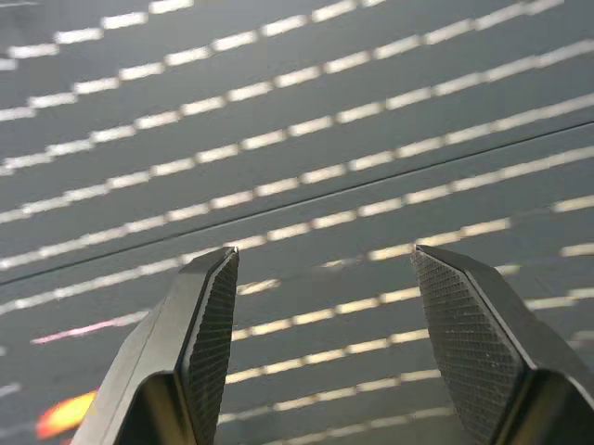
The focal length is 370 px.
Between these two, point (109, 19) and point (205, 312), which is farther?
point (109, 19)

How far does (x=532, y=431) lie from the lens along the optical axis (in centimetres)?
6.1

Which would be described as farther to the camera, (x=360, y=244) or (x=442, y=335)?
(x=360, y=244)

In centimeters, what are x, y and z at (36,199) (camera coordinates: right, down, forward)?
(-13.8, -1.3, 19.2)

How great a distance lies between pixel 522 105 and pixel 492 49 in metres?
0.031

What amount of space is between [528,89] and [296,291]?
0.155 meters

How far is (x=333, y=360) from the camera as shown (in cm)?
20.5

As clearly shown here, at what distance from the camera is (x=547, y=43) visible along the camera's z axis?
173mm

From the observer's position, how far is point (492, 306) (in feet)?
0.225

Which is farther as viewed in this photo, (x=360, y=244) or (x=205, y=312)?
(x=360, y=244)

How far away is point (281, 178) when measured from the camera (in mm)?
189

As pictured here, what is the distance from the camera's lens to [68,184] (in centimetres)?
19.1

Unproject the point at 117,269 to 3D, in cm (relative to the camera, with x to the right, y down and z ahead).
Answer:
(-9.8, 2.5, 19.8)

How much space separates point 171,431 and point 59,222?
172 millimetres

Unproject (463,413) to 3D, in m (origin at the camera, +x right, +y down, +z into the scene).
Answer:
(0.036, 0.041, 0.077)

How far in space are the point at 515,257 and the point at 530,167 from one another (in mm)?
48

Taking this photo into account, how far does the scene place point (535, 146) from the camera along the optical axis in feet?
0.596

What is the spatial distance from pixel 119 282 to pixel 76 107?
0.310 feet

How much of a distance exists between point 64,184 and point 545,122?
0.817ft

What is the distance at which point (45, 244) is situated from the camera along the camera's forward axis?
0.645 feet

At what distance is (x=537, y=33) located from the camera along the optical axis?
17.2cm
